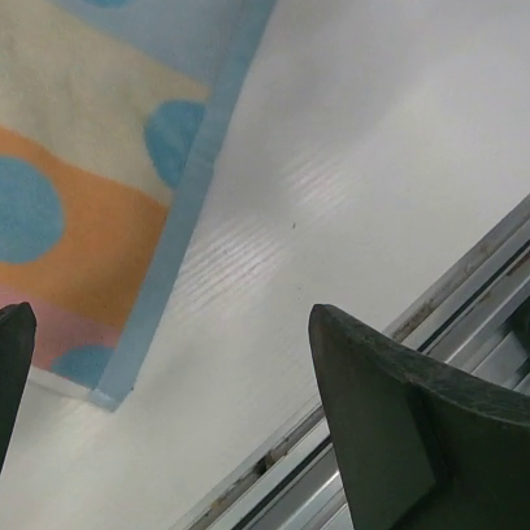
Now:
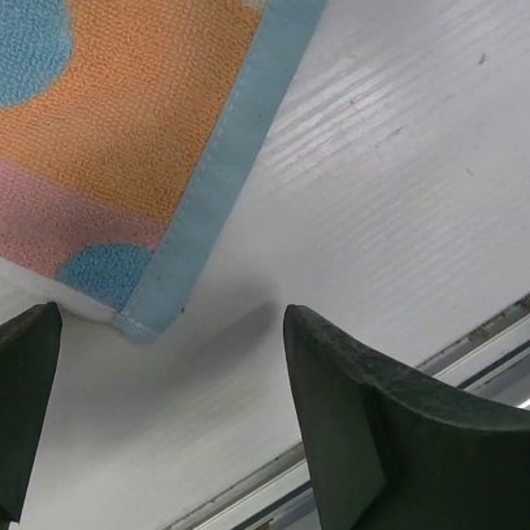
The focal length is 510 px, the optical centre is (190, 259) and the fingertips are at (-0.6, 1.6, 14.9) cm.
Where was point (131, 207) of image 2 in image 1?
[99, 320]
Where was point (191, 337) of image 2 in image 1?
[139, 408]
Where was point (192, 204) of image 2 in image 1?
[136, 317]
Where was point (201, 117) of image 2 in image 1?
[140, 265]
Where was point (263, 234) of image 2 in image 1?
[180, 335]
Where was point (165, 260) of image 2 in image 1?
[121, 353]
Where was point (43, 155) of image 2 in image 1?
[46, 291]
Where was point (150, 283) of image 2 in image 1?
[112, 369]
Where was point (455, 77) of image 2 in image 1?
[280, 236]
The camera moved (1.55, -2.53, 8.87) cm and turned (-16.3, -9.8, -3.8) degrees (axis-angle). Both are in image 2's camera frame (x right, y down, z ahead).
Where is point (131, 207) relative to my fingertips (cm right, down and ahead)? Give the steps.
In image 1: (99, 320)
Lens distortion: small
Corrected for the turn = (99, 320) rotated by (16.3, 9.8, 3.8) degrees = (188, 171)
Disparity in x = 188 - 131 = 57 px
Pixels from centre = 188 - 190 = -2 px
Depth = (focal length * move right - pixels from centre * move ahead) / disparity = (510 * 1.55 - (-2) * 8.87) / 57 = (790.5 - (-17.74)) / 57 = 808.24 / 57 = 14.2 cm
Right of the camera = (x - centre x) * depth / focal length = (131 - 190) * 14.2 / 510 = -1.6 cm
Down from the camera = (y - centre y) * depth / focal length = (207 - 259) * 14.2 / 510 = -1.4 cm
From the fingertips = (right, down, depth) - fingertips = (-1.6, -1.4, 14.2) - (-0.6, 1.6, 14.9) = (-1.0, -3.0, -0.7) cm
Is that point where the fingertips would close? no
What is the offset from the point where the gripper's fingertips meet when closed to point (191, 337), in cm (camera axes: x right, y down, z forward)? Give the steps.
In image 1: (139, 408)
Lens distortion: small
Corrected for the turn = (139, 408) rotated by (16.3, 9.8, 3.8) degrees = (223, 258)
Disparity in y = 258 - 337 = -79 px
Pixels from centre = 258 - 259 = -1 px
Depth = (focal length * move down - pixels from centre * move ahead) / disparity = (510 * (-2.53) - (-1) * 8.87) / (-79) = (-1290.3 - (-8.87)) / (-79) = -1281.43 / (-79) = 16.2 cm
Right of the camera = (x - centre x) * depth / focal length = (191 - 190) * 16.2 / 510 = 0.0 cm
Down from the camera = (y - centre y) * depth / focal length = (337 - 259) * 16.2 / 510 = 2.5 cm
From the fingertips = (right, down, depth) - fingertips = (0.0, 2.5, 16.2) - (-0.6, 1.6, 14.9) = (0.6, 0.9, 1.3) cm
Is that point where the fingertips would close? maybe
